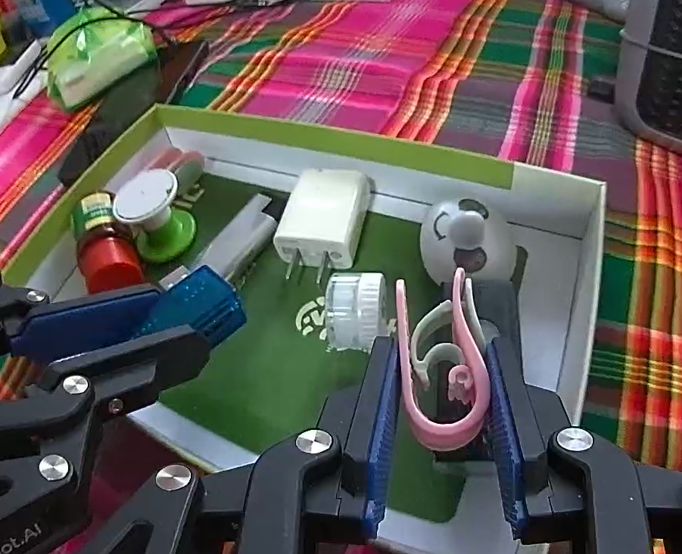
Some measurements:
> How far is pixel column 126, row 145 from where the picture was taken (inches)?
Around 9.2 in.
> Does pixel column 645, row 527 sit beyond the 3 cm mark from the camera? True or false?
True.
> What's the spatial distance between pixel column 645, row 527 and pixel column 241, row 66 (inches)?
Around 13.7 in.
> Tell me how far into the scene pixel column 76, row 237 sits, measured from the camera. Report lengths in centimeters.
Around 19.3 cm.
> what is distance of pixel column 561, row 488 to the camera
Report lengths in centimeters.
Around 6.8 cm.
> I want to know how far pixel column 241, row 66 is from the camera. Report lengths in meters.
Around 0.315 m.
